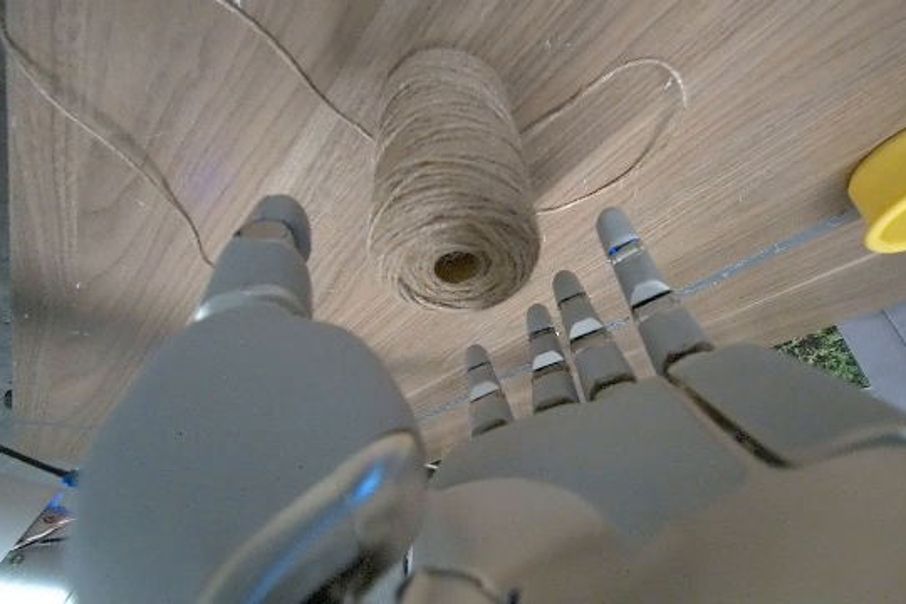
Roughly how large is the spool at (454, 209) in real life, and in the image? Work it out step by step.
Real span ≈ 11.2 cm
Endpoints: (454, 51), (454, 309)
Span in pixels = 309 − 51 = 258 px
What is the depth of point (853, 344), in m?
0.490
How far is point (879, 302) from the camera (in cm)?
46.1
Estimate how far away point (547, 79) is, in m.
0.198
